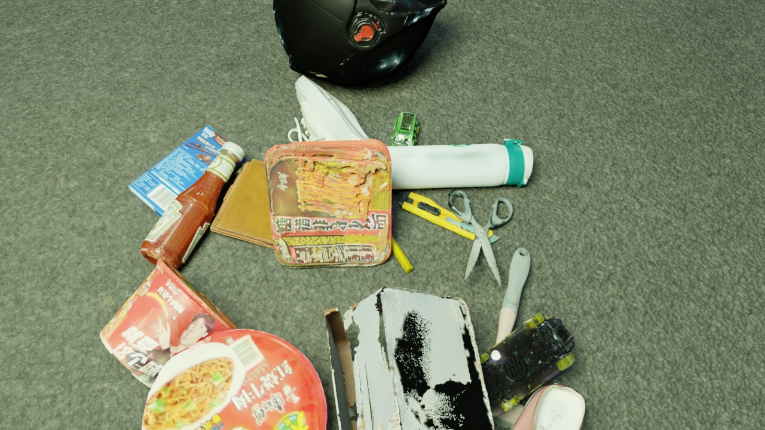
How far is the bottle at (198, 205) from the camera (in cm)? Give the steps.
Edges: (239, 145), (153, 264)
Real span across the line of sight ≈ 20.9 cm
Span in the image = √((239 − 153)² + (264 − 145)²) = 147 px
Focal length ≈ 550 px
Distance = focal length × real span ÷ span in the image = 550 × 20.9 ÷ 147 = 78.2 cm
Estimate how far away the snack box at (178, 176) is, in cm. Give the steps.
Edges: (143, 202), (217, 131)
Real span across the line of sight ≈ 15.7 cm
Span in the image = √((217 − 143)² + (202 − 131)²) = 103 px
Distance = focal length × real span ÷ span in the image = 550 × 15.7 ÷ 103 = 83.8 cm
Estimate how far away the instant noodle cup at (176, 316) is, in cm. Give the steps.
Edges: (203, 294), (131, 373)
Real span across the line of sight ≈ 12.9 cm
Span in the image = √((203 − 131)² + (373 − 294)²) = 107 px
Distance = focal length × real span ÷ span in the image = 550 × 12.9 ÷ 107 = 66.3 cm
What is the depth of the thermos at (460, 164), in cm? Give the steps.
Edges: (392, 166), (533, 161)
Real span across the line of sight ≈ 21.3 cm
Span in the image = √((533 − 392)² + (166 − 161)²) = 141 px
Distance = focal length × real span ÷ span in the image = 550 × 21.3 ÷ 141 = 83.1 cm
